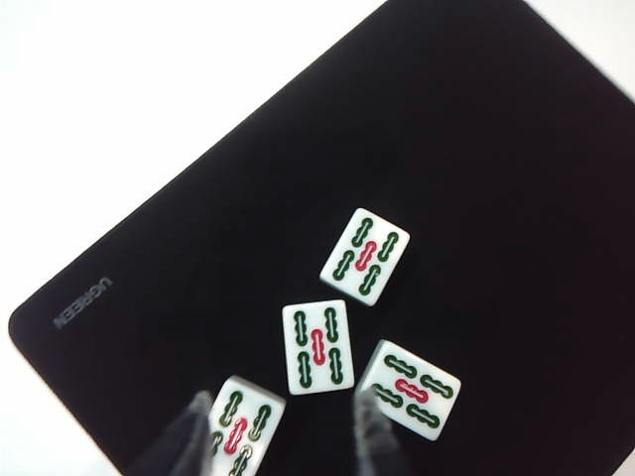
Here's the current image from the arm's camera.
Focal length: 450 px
(1) How far is the tiles seen at (318,347) laterally from where the fingertips are, in mm?
Solution: 5 mm right.
(2) the depth at the tiles seen at (318,347), in mm?
Solution: 232 mm.
